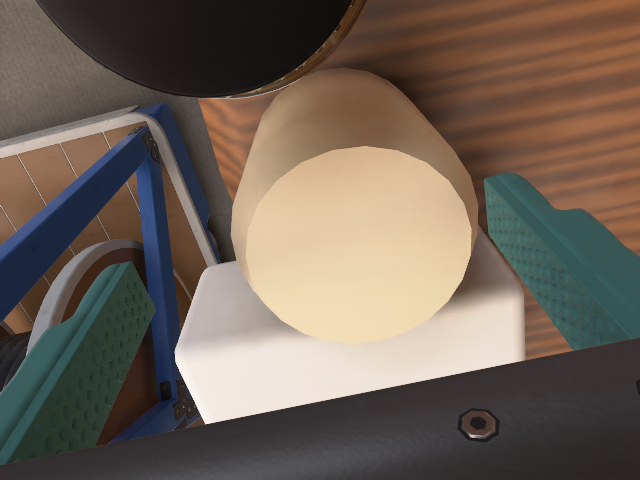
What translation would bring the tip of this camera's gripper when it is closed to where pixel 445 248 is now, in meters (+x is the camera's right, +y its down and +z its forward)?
(0.045, 0.001, 0.009)

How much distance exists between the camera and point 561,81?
0.235 meters

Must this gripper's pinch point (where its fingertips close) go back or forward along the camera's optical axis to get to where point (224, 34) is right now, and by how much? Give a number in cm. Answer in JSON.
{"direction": "back", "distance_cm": 4.7}

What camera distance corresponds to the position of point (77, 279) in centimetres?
64.4

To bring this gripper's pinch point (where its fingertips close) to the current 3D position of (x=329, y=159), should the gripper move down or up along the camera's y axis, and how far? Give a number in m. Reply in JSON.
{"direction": "up", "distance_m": 0.027}

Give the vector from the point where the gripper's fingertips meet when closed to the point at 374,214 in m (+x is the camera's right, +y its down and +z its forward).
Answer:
(0.021, -0.011, 0.002)

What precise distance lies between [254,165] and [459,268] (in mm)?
78

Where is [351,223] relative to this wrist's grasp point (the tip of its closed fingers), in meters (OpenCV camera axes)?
(0.013, -0.008, 0.004)

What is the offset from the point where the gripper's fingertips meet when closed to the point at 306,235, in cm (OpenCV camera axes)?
(-0.1, -0.4, 0.5)

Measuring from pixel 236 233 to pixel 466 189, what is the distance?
79 millimetres

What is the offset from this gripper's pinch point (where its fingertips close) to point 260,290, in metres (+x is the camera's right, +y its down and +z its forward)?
(-0.018, 0.015, 0.015)

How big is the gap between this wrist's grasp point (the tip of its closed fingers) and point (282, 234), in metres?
0.011

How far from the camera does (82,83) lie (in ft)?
3.214

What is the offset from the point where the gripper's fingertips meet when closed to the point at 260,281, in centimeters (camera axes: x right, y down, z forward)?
(-1.7, 1.2, 1.3)

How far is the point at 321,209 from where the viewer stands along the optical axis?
15.4 centimetres

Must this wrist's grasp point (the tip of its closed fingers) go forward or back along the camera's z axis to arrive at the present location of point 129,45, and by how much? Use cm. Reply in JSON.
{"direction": "back", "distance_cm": 4.7}

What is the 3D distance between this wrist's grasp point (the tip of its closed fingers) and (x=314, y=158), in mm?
28

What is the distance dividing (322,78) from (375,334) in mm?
112

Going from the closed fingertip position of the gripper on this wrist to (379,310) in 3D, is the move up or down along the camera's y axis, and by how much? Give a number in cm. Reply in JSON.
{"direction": "down", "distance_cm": 2.3}

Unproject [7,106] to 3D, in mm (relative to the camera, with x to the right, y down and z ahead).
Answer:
(-647, -276, 997)
